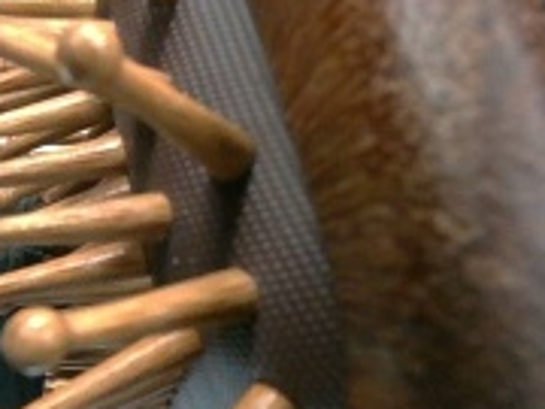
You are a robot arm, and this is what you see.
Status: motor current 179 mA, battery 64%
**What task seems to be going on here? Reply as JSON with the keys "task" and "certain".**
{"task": "unclear, the camera is just close to some wooden pegs and a brown surface", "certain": false}

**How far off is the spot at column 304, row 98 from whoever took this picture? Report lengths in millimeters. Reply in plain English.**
Depth: 59 millimeters.

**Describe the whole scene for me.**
This is a close-up with many light brown wooden pegs on the left, some with rounded knobs on their ends. A grey textured strip runs down the middle. On the right is a blurry, reddish-brown surface that looks furry or streaked.

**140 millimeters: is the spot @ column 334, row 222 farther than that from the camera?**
no

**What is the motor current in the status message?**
179 mA

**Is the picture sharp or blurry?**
Somewhat blurry and low in detail

